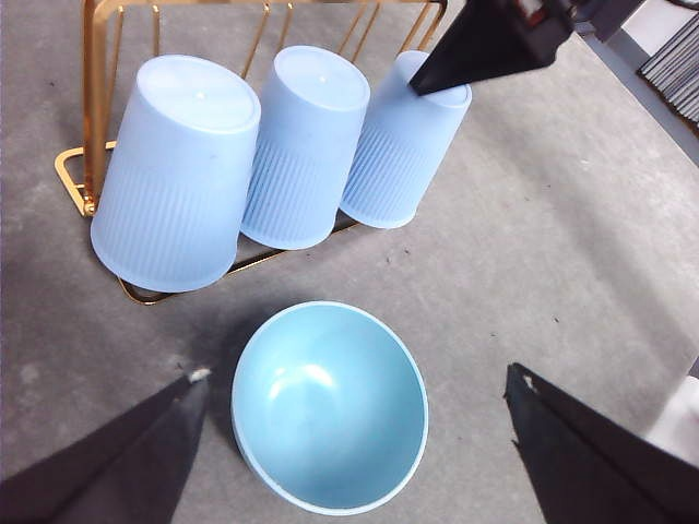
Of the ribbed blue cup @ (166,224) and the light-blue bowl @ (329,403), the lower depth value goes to the ribbed blue cup.
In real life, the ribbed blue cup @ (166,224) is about 0.127 m long.
